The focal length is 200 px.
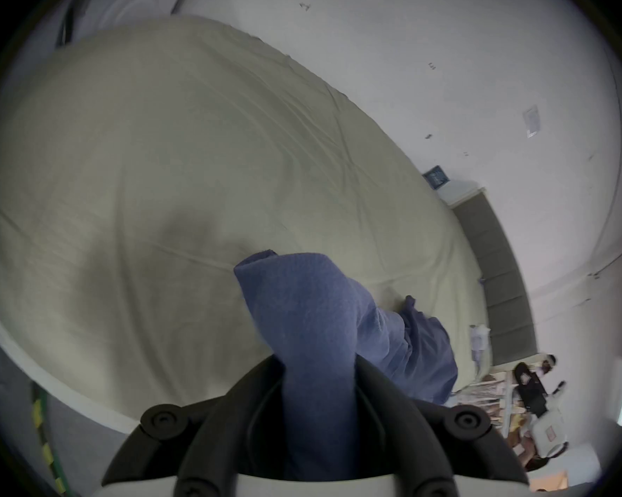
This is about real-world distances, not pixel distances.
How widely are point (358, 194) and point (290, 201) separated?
0.541 feet

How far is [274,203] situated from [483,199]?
1539 millimetres

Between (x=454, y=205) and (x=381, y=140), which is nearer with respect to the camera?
(x=381, y=140)

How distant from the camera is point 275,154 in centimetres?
28.7

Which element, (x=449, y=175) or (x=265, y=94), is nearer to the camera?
(x=265, y=94)

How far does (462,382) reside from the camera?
34.0 cm

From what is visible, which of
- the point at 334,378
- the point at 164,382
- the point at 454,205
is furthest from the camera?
the point at 454,205

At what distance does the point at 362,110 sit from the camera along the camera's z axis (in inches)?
34.57

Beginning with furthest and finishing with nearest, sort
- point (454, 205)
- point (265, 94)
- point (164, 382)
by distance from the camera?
point (454, 205)
point (265, 94)
point (164, 382)

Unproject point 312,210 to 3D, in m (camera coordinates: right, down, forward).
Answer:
(0.002, -0.054, 0.276)

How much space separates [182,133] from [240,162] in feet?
0.324

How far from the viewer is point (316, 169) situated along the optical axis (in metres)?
0.327

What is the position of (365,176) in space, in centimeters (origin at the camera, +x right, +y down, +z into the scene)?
(12.2, -16.4, 42.5)

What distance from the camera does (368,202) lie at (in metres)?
0.376

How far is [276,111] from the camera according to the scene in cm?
35.2

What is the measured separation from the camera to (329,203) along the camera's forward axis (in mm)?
304

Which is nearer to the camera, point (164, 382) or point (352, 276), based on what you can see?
point (164, 382)

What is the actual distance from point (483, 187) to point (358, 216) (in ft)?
4.762

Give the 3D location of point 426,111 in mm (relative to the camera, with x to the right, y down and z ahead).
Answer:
(619, -755, 801)

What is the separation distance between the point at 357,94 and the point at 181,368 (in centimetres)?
118.1

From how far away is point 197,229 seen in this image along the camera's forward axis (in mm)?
177

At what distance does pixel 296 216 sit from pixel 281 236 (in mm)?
40

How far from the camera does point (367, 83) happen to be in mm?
753
